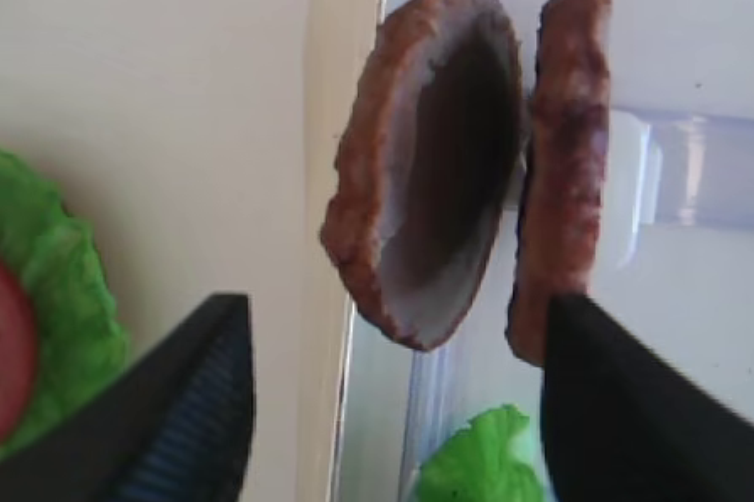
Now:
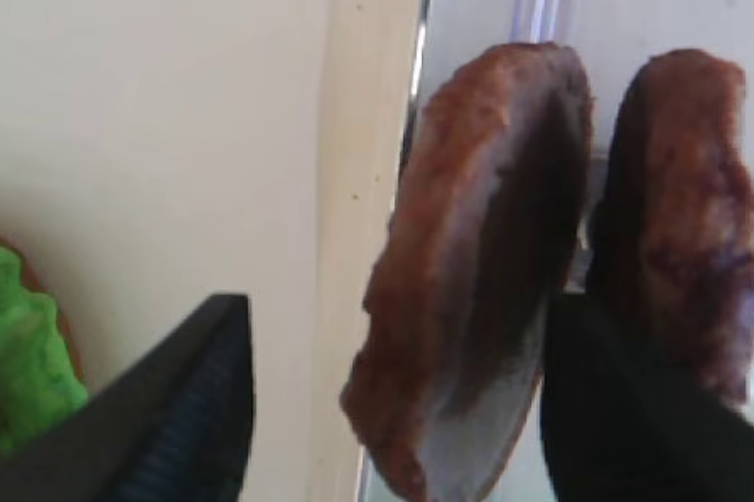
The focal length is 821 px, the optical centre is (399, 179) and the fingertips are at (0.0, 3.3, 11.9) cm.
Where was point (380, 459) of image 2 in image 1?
[347, 272]
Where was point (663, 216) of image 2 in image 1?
[543, 83]
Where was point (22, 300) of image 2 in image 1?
[64, 223]
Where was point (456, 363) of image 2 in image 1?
[402, 204]
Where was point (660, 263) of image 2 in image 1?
[539, 113]
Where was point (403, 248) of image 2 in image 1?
[362, 117]
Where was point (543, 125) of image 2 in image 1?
[469, 44]
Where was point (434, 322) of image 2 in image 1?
[384, 170]
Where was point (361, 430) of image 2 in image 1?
[334, 253]
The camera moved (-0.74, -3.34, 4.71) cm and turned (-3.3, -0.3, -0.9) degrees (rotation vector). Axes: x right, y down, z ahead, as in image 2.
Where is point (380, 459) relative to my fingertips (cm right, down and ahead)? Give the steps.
Same point in image 1: (347, 272)
Lens distortion: small
Without the rotation = (347, 272) rotated by (3.3, 0.3, 0.9) degrees = (350, 224)
Disparity in y = 224 - 459 = -235 px
Pixels from centre = 224 - 179 = 45 px
Depth = (focal length × move down - pixels from centre × move ahead) / disparity = (821 × (-3.34) - 45 × 4.71) / (-235) = (-2742.14 - 211.95) / (-235) = -2954.09 / (-235) = 12.6 cm
Right of the camera = (x - centre x) × depth / focal length = (380 - 399) × 12.6 / 821 = -0.3 cm
Down from the camera = (y - centre y) × depth / focal length = (459 - 179) × 12.6 / 821 = 4.3 cm
Offset = (right, down, depth) - fingertips = (-0.3, 4.3, 12.6) - (0.0, 3.3, 11.9) = (-0.3, 1.0, 0.7) cm
Between the fingers? maybe
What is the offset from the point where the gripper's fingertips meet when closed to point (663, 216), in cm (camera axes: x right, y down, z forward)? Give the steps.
Same point in image 1: (543, 83)
Lens distortion: small
Without the rotation = (543, 83) rotated by (3.3, 0.3, 0.9) degrees = (551, 37)
Disparity in y = 37 - 216 = -179 px
Pixels from centre = 37 - 179 = -142 px
Depth = (focal length × move down - pixels from centre × move ahead) / disparity = (821 × (-3.34) - (-142) × 4.71) / (-179) = (-2742.14 - (-668.82)) / (-179) = -2073.32 / (-179) = 11.6 cm
Right of the camera = (x - centre x) × depth / focal length = (663 - 399) × 11.6 / 821 = 3.7 cm
Down from the camera = (y - centre y) × depth / focal length = (216 - 179) × 11.6 / 821 = 0.5 cm
Offset = (right, down, depth) - fingertips = (3.7, 0.5, 11.6) - (0.0, 3.3, 11.9) = (3.7, -2.8, -0.3) cm
Between the fingers? no
